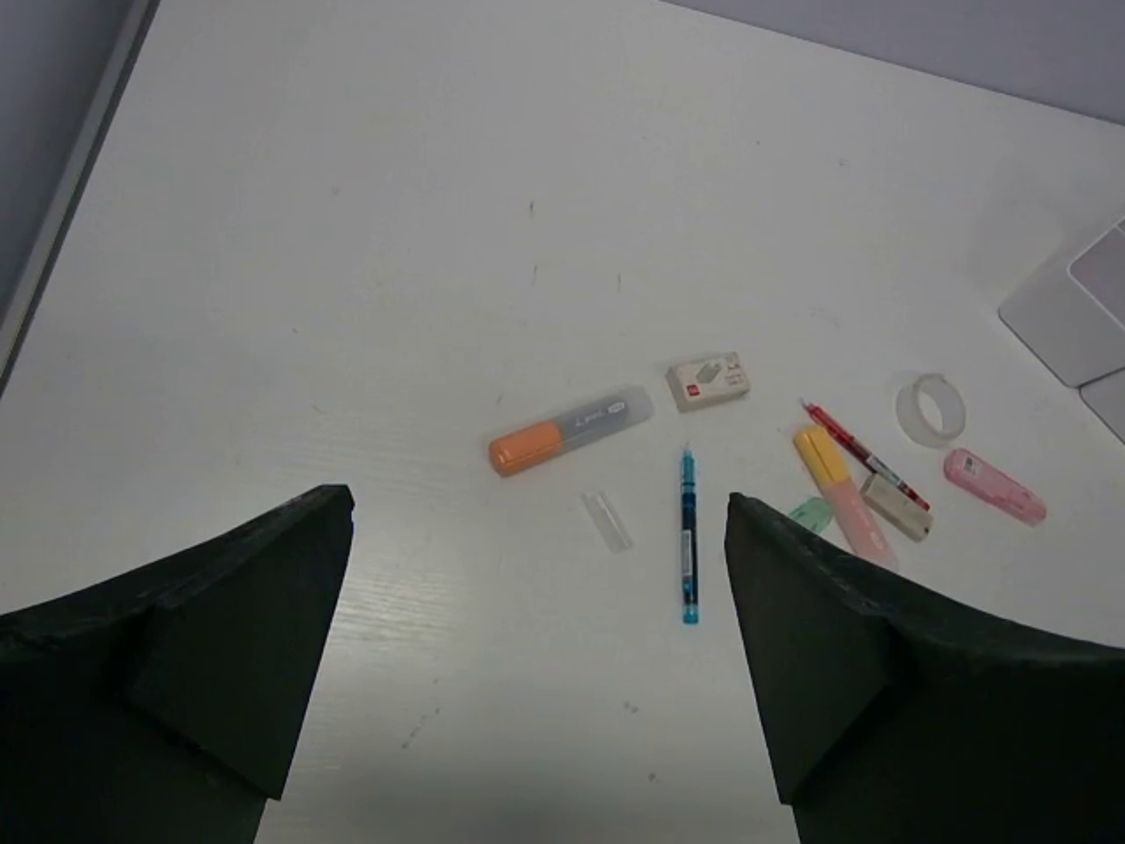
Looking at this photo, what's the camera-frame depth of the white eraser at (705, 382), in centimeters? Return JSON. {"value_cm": 49}
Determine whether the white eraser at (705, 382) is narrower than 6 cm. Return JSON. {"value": true}
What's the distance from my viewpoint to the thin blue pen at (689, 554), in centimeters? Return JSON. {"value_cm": 45}
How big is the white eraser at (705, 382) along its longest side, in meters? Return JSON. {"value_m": 0.06}
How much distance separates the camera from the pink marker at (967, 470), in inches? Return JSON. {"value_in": 20}
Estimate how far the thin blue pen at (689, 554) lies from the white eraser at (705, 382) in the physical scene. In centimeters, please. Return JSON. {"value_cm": 12}
